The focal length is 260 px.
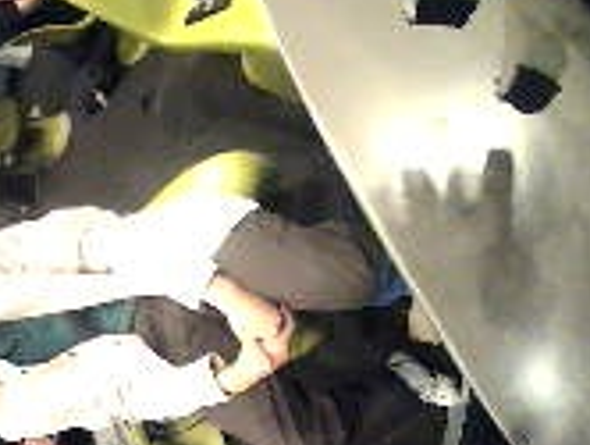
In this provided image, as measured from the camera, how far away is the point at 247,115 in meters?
1.181

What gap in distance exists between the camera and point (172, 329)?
1.469 feet

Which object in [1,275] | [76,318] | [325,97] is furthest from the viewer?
[76,318]

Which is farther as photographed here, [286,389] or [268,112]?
[268,112]

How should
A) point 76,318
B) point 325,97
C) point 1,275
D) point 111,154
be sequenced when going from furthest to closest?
1. point 111,154
2. point 76,318
3. point 1,275
4. point 325,97

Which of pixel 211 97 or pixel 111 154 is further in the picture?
pixel 111 154

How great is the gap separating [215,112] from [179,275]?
105.4cm

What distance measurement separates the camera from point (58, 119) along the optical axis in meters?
1.803

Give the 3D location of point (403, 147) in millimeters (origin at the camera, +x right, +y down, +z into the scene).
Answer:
(67, -48, 168)

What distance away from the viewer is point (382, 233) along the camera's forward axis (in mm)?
170

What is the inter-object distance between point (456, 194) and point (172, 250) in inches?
15.83

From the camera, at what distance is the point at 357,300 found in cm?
45.8

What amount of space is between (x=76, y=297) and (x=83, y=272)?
0.049 metres

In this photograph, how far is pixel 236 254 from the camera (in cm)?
45.0

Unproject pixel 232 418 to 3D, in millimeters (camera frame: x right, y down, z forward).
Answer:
(-102, 356, 391)

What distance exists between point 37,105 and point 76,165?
1.656 meters

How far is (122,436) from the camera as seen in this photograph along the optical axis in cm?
66.4

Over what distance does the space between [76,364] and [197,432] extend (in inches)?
37.54

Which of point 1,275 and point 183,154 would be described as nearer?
point 1,275

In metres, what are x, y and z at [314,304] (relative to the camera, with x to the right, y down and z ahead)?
(0.038, 0.142, 0.464)

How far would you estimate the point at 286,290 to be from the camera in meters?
0.453

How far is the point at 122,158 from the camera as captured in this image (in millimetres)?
1498

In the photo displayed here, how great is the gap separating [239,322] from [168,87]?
1.452 metres
